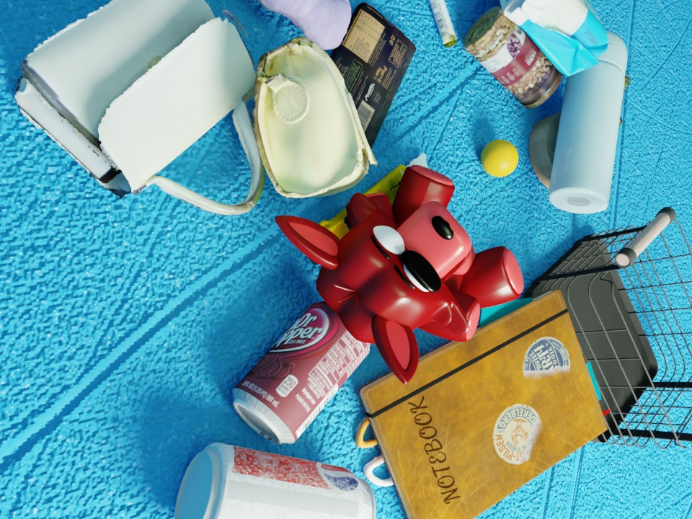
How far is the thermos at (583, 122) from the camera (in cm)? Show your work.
Opposite edges: (609, 31), (581, 214)
Actual size parallel to the image plane ~ 20.8 cm
Size in pixels = sqrt((609 - 581)**2 + (214 - 31)**2) = 185 px
Focal length ~ 660 px
Distance from the camera = focal length * actual size / size in pixels = 660 * 20.8 / 185 = 74.2 cm
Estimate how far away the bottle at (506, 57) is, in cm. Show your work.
Opposite edges: (476, 21), (550, 96)
Actual size parallel to the image plane ~ 11.7 cm
Size in pixels = sqrt((550 - 476)**2 + (96 - 21)**2) = 105 px
Distance from the camera = focal length * actual size / size in pixels = 660 * 11.7 / 105 = 73.5 cm
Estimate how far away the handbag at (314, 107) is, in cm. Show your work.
Opposite edges: (278, 46), (333, 194)
Actual size parallel to the image plane ~ 12.5 cm
Size in pixels = sqrt((333 - 278)**2 + (194 - 46)**2) = 158 px
Distance from the camera = focal length * actual size / size in pixels = 660 * 12.5 / 158 = 52.2 cm
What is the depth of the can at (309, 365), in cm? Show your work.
Opposite edges: (344, 327), (251, 428)
Actual size parallel to the image plane ~ 11.1 cm
Size in pixels = sqrt((344 - 251)**2 + (428 - 327)**2) = 137 px
Distance from the camera = focal length * actual size / size in pixels = 660 * 11.1 / 137 = 53.5 cm
